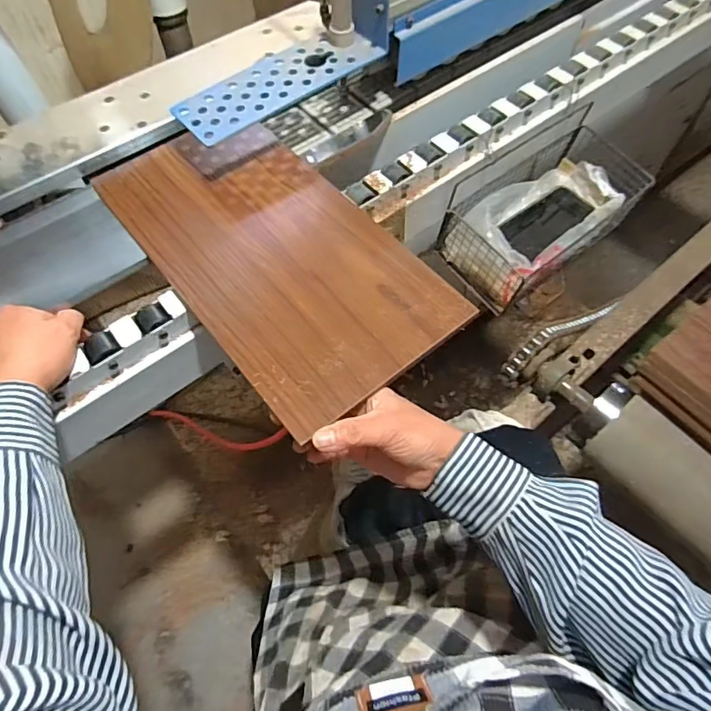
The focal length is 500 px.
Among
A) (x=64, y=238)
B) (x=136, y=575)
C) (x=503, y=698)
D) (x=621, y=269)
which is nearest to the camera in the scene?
(x=503, y=698)

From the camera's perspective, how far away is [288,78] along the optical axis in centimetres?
52.8

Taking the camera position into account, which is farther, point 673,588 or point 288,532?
point 288,532

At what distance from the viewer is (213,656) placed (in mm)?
1148

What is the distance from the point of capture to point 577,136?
2.387ft

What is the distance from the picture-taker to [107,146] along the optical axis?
1.799ft

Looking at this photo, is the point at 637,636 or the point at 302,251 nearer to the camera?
the point at 637,636

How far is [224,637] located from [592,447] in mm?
961

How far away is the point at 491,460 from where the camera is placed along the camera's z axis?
15.81 inches

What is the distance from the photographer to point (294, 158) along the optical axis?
55.5cm

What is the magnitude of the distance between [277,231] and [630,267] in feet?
5.104

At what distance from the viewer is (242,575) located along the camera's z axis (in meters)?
1.222

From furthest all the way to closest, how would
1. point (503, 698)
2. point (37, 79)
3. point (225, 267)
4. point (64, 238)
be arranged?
point (37, 79)
point (64, 238)
point (225, 267)
point (503, 698)

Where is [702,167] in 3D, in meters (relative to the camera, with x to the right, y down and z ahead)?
(1.513, -0.820, 2.181)

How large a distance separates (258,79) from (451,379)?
1064 millimetres

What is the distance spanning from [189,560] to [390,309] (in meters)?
1.050

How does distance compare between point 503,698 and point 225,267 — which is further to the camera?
point 225,267

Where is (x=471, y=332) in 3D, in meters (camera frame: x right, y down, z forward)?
(0.352, -0.070, 1.524)

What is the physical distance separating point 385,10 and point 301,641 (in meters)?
0.712

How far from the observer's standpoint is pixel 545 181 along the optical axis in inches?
28.83

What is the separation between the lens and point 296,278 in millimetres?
462

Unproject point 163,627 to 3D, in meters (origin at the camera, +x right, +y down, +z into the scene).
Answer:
(-0.437, 0.618, 1.138)

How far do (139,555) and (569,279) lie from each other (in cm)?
157.9
